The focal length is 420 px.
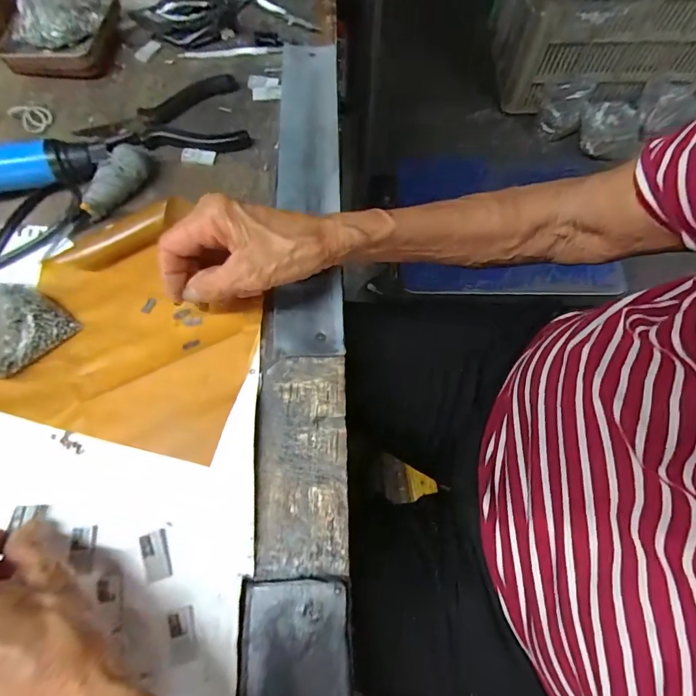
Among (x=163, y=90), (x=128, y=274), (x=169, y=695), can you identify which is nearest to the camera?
(x=169, y=695)

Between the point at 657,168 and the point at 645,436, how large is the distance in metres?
0.148

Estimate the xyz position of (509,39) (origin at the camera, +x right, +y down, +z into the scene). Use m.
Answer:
(0.442, -0.846, 1.146)

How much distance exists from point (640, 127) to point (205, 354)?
1463mm

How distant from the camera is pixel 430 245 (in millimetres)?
304

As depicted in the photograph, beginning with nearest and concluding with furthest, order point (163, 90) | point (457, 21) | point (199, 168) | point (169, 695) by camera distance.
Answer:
point (169, 695)
point (199, 168)
point (163, 90)
point (457, 21)

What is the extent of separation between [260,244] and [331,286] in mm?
77

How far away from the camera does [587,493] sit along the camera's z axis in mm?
238

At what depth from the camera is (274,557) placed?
0.251m

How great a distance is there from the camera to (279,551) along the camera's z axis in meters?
0.252

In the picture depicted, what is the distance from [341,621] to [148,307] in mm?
248

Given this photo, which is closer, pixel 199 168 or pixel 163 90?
pixel 199 168

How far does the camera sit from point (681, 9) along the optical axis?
1.066 metres

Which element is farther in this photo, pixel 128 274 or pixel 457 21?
pixel 457 21

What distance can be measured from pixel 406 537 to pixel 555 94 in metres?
1.401

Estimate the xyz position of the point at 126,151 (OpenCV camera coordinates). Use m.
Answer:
(-0.184, -0.163, 0.347)

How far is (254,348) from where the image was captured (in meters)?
0.299

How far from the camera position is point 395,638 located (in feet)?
1.173

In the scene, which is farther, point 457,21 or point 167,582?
point 457,21

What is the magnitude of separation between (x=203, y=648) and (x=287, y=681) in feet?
0.168

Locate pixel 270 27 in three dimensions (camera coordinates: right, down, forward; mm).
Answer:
(-85, -350, 456)

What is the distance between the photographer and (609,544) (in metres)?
0.222

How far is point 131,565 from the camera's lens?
246 millimetres
